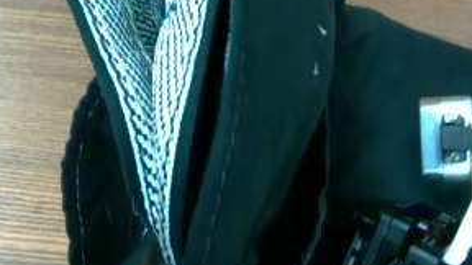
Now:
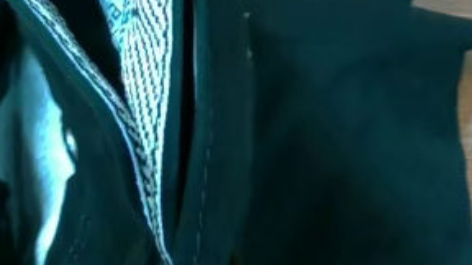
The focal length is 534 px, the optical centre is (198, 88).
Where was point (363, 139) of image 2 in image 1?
out of view
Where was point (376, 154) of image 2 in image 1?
out of view
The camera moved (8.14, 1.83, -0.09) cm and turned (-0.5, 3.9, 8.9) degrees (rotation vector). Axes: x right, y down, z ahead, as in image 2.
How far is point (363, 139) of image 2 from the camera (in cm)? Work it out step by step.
Match in image 1: out of view, so can't triangulate
Estimated depth ≈ 36.5 cm
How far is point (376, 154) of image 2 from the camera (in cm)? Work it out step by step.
Match in image 1: out of view, so can't triangulate
Estimated depth ≈ 36.5 cm
